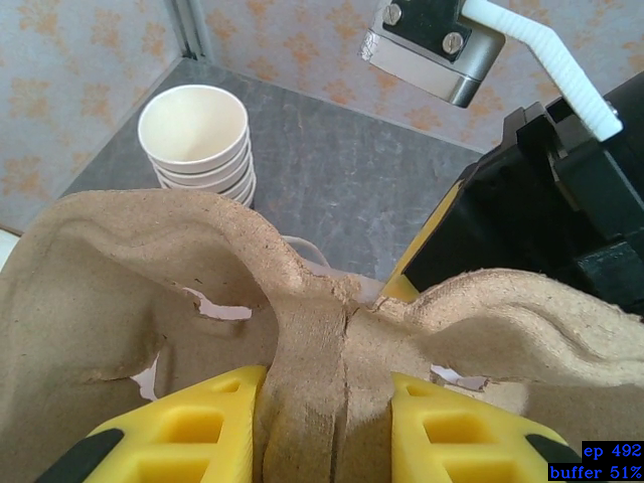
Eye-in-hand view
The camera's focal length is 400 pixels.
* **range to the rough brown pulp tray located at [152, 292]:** 12.2 centimeters
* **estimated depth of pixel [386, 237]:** 49.5 centimeters
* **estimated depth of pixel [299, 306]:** 8.0 centimeters
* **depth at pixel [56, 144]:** 51.4 centimeters
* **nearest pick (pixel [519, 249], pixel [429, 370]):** pixel [429, 370]
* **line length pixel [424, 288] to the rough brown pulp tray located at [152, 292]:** 9.2 centimeters
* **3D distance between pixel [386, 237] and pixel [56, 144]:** 44.6 centimeters
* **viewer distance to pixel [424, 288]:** 14.2 centimeters
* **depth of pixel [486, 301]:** 8.1 centimeters
